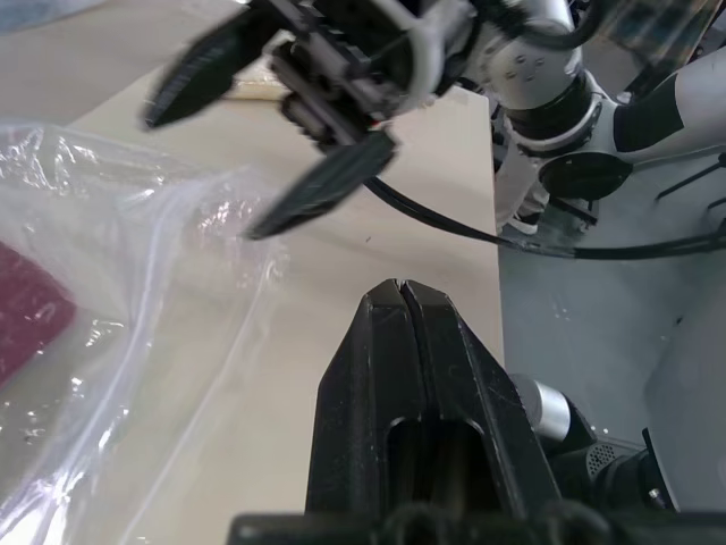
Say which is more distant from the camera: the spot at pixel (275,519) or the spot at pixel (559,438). the spot at pixel (559,438)
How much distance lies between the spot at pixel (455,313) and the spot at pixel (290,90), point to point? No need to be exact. about 153 mm
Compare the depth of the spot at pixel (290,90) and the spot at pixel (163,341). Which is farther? the spot at pixel (163,341)
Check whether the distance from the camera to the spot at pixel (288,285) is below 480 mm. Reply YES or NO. YES
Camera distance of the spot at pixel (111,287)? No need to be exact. about 241 mm
